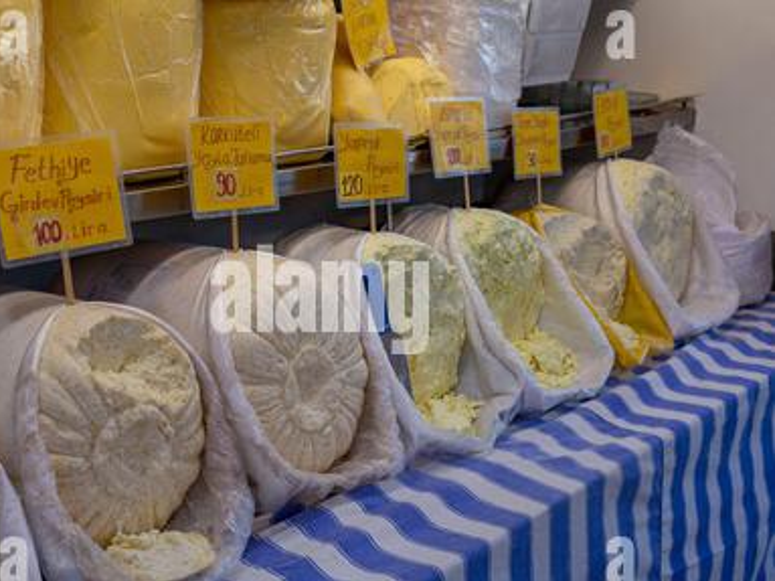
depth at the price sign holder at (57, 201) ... 2.09 m
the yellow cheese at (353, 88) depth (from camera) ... 2.65 m
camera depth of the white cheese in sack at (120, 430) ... 2.06 m
